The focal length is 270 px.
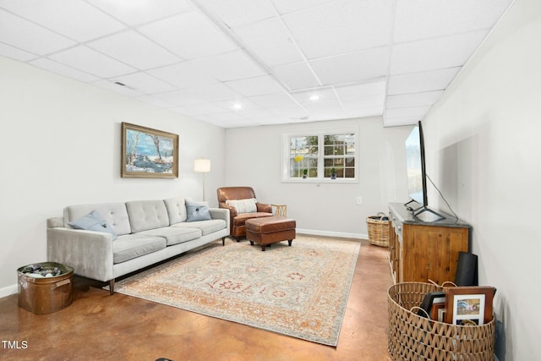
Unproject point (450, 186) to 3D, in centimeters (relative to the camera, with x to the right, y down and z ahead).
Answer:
(182, 6, 271)

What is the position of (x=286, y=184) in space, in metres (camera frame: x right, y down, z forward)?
(0.35, 0.10, 6.05)

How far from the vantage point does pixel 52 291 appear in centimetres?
238

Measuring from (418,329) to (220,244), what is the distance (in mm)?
3632

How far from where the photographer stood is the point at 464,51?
7.29 ft

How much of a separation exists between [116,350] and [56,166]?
7.79ft

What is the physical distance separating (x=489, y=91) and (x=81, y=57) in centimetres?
359

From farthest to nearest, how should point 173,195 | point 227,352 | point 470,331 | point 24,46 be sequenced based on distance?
point 173,195 > point 24,46 > point 227,352 > point 470,331

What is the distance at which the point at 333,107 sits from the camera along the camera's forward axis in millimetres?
4590

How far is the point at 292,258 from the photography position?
3971 millimetres

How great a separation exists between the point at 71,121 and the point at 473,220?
4.35 metres

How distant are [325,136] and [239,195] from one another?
2239 millimetres

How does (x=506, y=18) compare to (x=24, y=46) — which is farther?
(x=24, y=46)

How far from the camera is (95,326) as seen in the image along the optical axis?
7.04 feet

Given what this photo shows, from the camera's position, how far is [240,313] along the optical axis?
2.35 meters

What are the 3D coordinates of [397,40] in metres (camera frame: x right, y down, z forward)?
(1.00, -1.11, 2.12)

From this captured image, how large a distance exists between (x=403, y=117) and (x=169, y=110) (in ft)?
13.2

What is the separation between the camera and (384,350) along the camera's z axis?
6.16 feet

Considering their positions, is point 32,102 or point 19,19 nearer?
point 19,19

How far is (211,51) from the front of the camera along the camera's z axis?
2.57 m

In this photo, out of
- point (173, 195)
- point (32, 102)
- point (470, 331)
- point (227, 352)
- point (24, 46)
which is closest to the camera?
point (470, 331)

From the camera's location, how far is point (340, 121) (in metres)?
5.57

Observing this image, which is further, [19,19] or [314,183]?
[314,183]
